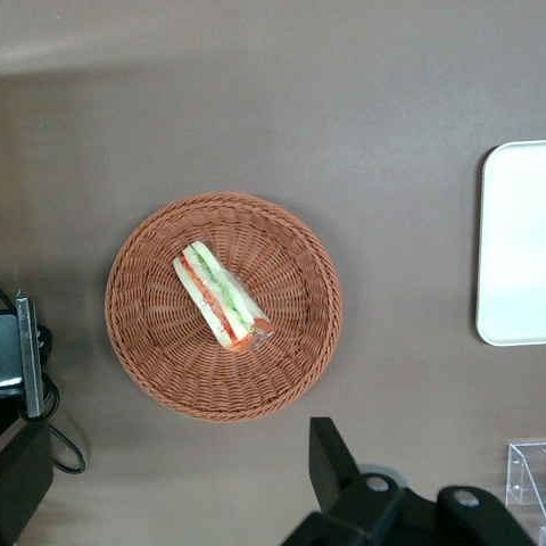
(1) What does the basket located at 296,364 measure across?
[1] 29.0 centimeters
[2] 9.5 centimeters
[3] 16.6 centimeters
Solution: [1] 29.0 centimeters
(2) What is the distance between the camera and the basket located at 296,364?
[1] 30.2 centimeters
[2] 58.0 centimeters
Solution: [2] 58.0 centimeters
